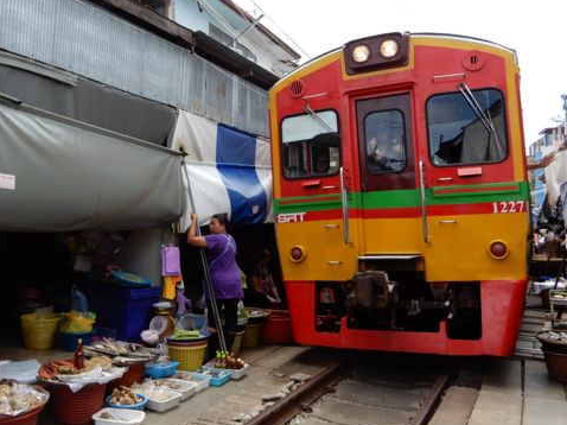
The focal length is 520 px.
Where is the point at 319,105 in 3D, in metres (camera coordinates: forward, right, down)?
(6.21, 0.43, -1.30)

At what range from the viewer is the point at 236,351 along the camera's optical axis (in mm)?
6731

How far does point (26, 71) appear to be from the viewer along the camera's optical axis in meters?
5.14

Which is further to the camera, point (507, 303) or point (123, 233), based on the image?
point (123, 233)

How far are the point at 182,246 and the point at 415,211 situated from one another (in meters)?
4.76

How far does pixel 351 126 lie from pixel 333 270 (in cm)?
167

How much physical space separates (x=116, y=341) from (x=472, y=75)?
4.91m

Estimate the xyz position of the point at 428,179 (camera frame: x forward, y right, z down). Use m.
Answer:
(5.69, 1.57, -0.36)

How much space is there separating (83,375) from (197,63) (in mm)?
5338

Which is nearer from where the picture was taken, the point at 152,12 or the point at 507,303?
the point at 507,303

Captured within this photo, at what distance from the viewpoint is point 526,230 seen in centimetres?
537

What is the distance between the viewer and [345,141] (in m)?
6.02

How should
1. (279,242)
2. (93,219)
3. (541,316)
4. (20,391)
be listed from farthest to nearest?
(541,316)
(279,242)
(93,219)
(20,391)

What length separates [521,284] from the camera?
17.5 feet

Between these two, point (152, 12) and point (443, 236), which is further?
point (152, 12)

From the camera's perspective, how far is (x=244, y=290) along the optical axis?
9.30 m

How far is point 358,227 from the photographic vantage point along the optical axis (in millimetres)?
5909

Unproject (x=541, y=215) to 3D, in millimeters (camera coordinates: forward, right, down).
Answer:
(16930, 8149, 72)

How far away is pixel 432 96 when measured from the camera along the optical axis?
575cm

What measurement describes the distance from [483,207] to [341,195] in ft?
4.88

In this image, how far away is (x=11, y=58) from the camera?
196 inches

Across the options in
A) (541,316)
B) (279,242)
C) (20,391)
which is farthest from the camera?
(541,316)

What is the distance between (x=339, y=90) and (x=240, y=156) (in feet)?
10.0
